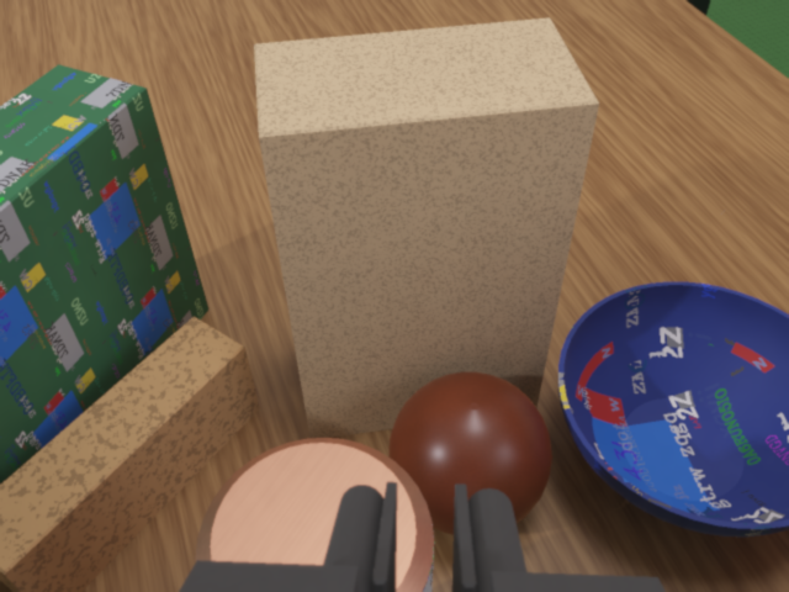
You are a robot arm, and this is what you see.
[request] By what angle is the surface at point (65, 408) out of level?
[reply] approximately 90°
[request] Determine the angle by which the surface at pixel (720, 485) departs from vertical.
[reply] approximately 90°
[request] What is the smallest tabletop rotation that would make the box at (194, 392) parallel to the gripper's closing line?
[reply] approximately 58°
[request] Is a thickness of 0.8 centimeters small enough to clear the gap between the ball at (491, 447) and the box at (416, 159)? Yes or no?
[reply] no
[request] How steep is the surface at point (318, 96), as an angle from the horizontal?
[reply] approximately 0°
